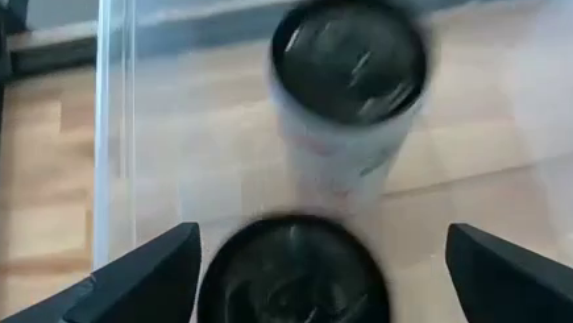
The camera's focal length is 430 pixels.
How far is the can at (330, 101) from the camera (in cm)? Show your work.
True span ≈ 4.8 cm
Edge pixels: (275, 101), (422, 101)
Span in pixels = 422 - 275 = 147 px
Depth = focal length · true span / span in pixels = 430 · 4.8 / 147 = 14.0 cm
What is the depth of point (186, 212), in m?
0.296
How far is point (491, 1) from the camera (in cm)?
33.2
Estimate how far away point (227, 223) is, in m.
0.292
